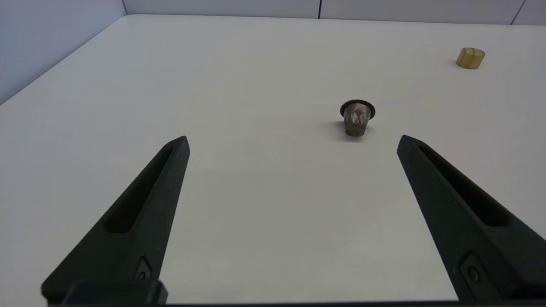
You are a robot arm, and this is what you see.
Straight-line distance, the coffee capsule at (357, 117) to pixel (242, 174)? Answer: Just about 12.6 centimeters.
quick check: pixel (498, 155) or pixel (29, 37) closer to cam? Answer: Should be pixel (498, 155).
i need the depth for the coffee capsule at (357, 117) Answer: Roughly 27.3 centimeters from the viewpoint.
Compute the depth of pixel (242, 174) in camera coordinates. Answer: Maybe 24.5 centimeters.
What's the depth to pixel (94, 59)? Answer: The camera is 42.4 centimeters from pixel (94, 59).
From the camera, how far is pixel (461, 41)? Answer: Close to 50.2 centimeters.
